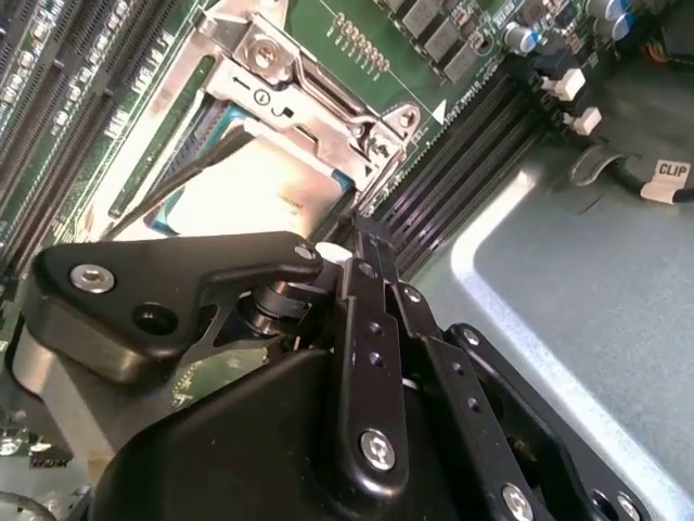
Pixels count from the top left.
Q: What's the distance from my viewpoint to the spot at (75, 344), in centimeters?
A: 6.4 cm
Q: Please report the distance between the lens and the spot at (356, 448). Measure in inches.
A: 2.4 in
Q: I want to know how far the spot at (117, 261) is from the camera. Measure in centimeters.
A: 7.5 cm
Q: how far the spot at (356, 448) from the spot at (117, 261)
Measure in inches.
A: 2.0 in
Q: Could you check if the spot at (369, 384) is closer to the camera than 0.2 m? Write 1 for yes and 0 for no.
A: 1
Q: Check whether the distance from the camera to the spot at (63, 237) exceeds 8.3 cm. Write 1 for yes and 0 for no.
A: 1
